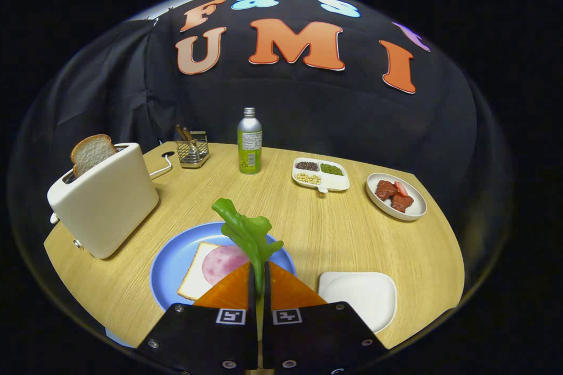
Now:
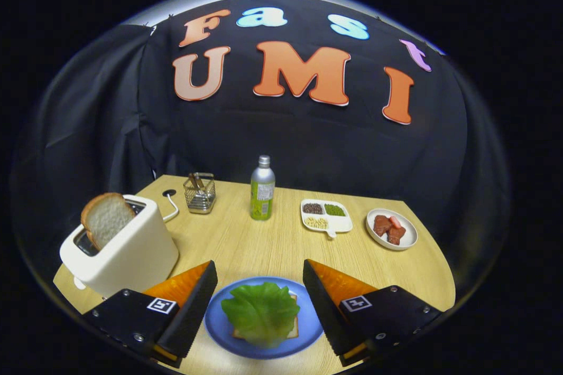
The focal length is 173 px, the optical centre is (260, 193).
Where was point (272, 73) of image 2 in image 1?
[266, 44]
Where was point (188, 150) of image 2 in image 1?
[193, 120]
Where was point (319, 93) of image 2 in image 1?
[313, 59]
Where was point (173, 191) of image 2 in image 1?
[172, 153]
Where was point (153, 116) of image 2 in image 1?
[159, 92]
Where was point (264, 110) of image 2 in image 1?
[260, 76]
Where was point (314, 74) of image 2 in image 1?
[306, 44]
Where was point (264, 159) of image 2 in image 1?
[249, 109]
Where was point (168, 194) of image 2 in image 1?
[167, 155]
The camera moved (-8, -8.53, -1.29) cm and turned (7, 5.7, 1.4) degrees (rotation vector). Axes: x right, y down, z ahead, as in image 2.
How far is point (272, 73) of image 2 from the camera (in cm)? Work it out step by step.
In image 1: (266, 44)
Lens distortion: too large to triangulate
Depth by eye ≈ 49.6 cm
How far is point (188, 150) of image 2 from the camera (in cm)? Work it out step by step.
In image 1: (193, 120)
Lens distortion: too large to triangulate
Depth by eye ≈ 82.9 cm
